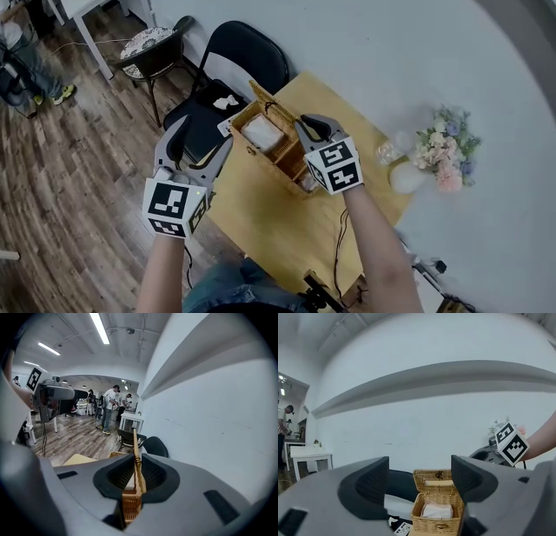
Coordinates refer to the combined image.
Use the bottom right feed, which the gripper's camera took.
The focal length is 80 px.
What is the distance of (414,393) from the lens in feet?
2.100

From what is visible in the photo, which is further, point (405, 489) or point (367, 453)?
point (367, 453)

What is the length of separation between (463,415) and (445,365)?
0.350 meters

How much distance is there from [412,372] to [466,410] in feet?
1.512

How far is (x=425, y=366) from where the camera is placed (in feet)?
1.543

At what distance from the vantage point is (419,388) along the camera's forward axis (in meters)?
0.632

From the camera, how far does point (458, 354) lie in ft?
1.319

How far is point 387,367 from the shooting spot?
54.4 centimetres

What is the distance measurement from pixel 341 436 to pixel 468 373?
4.946 ft

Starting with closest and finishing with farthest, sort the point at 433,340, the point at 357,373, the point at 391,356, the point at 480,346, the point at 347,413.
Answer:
1. the point at 480,346
2. the point at 433,340
3. the point at 391,356
4. the point at 357,373
5. the point at 347,413

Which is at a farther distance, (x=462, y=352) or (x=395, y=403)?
(x=395, y=403)

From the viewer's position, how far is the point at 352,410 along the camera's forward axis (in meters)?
0.851

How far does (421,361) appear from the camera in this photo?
0.469 m

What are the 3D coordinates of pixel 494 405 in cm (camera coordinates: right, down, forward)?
(55.4, -12.4, 46.3)

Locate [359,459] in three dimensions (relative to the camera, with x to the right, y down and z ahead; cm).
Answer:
(-58.9, 36.8, 76.0)

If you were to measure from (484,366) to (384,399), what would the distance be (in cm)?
83.6

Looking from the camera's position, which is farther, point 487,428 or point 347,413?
point 347,413

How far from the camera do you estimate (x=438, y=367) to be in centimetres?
47.7

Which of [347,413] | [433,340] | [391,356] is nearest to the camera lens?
[433,340]

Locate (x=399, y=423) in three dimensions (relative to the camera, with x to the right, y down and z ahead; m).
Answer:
(-0.134, -0.004, 0.658)

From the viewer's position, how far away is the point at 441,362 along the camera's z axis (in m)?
0.428

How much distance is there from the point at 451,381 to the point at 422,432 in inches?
17.33

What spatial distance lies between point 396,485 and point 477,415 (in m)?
0.742
